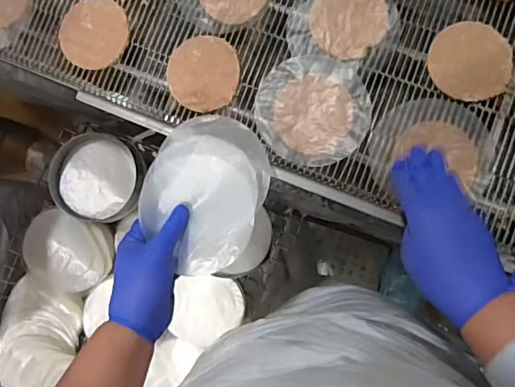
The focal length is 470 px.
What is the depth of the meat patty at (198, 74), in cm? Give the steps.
Opposite edges: (202, 35), (202, 113)
Physical size ≈ 8.9 cm
Size in the image = 113 - 35 = 78 px
Distance = focal length * physical size / size in the image = 470 * 8.9 / 78 = 53.6 cm
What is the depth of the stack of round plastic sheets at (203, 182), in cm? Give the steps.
Opposite edges: (204, 116), (204, 275)
Physical size ≈ 16.3 cm
Size in the image = 275 - 116 = 159 px
Distance = focal length * physical size / size in the image = 470 * 16.3 / 159 = 48.2 cm
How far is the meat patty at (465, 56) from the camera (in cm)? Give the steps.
Opposite edges: (426, 62), (513, 63)
Physical size ≈ 9.4 cm
Size in the image = sqrt((513 - 426)^2 + (63 - 62)^2) = 87 px
Distance = focal length * physical size / size in the image = 470 * 9.4 / 87 = 50.8 cm
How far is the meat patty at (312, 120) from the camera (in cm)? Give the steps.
Opposite edges: (312, 73), (312, 156)
Physical size ≈ 9.2 cm
Size in the image = 156 - 73 = 83 px
Distance = focal length * physical size / size in the image = 470 * 9.2 / 83 = 52.1 cm
